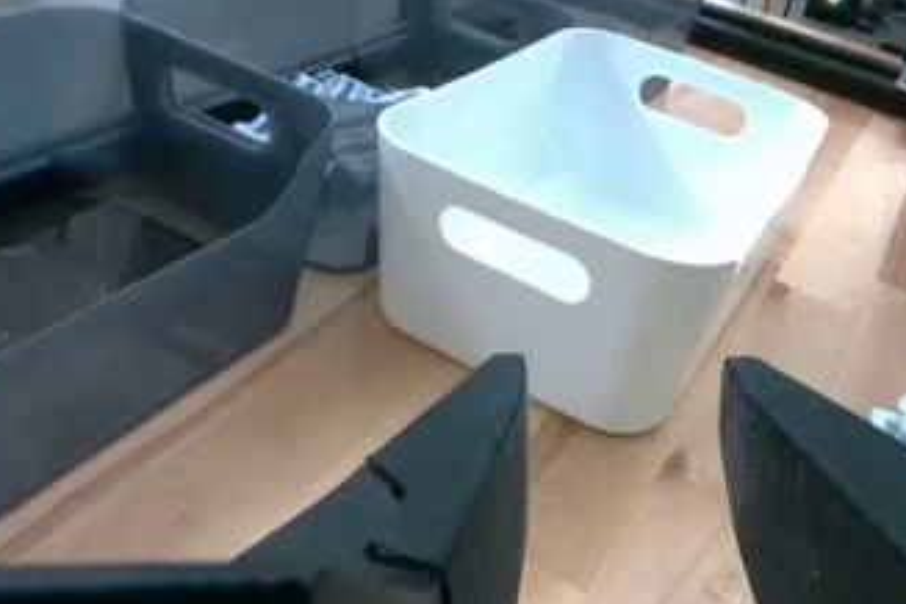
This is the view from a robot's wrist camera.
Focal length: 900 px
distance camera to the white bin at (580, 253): 28.8 cm
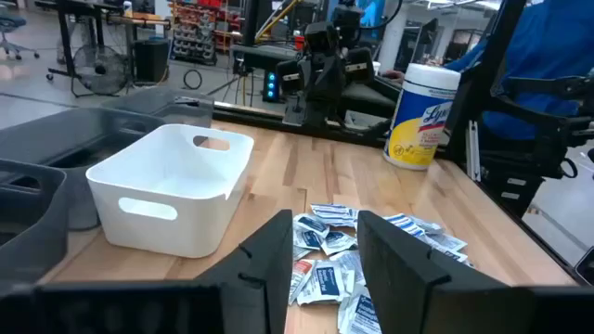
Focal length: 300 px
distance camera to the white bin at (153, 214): 29.9 cm
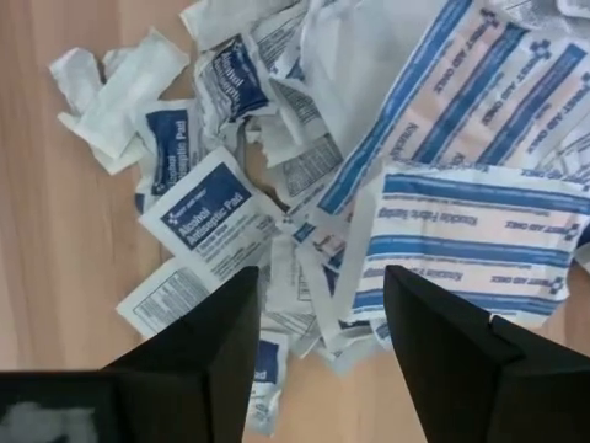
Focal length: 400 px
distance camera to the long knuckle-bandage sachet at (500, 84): 12.0 cm
